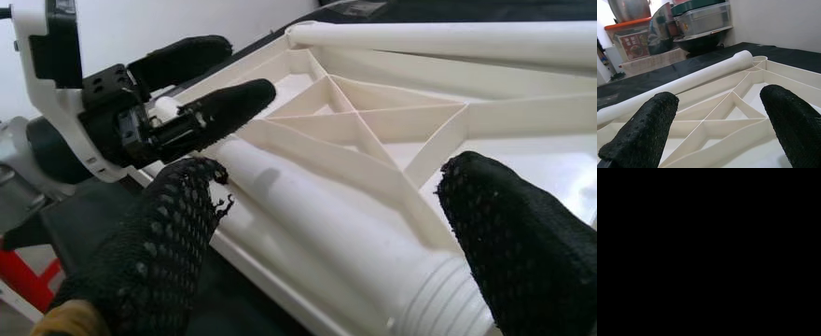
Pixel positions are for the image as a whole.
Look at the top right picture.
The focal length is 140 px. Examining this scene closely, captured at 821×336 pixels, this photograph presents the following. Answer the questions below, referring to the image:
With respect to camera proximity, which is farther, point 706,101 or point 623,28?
point 623,28

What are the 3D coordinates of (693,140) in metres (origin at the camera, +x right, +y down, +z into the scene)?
(-0.025, 0.086, 0.215)

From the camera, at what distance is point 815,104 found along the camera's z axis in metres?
0.25

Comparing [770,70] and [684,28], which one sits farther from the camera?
[684,28]

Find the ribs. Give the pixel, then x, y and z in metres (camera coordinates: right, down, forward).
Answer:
(737, 105), at (0.054, 0.044, 0.286)

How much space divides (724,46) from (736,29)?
0.21 metres

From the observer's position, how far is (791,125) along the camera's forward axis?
0.07m

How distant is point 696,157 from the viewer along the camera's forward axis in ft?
0.60

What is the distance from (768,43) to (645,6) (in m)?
0.96

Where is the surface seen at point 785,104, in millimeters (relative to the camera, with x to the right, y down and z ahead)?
(39, 11, 75)

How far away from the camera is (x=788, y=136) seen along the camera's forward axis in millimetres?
72

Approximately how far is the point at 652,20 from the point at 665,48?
0.726 ft

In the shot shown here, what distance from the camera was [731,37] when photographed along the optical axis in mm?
964

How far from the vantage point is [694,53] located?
946 millimetres

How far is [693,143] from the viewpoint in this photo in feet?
0.70

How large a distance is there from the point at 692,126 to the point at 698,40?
704 millimetres

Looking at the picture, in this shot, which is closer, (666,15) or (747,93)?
(747,93)

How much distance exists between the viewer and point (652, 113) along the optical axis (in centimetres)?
7.0
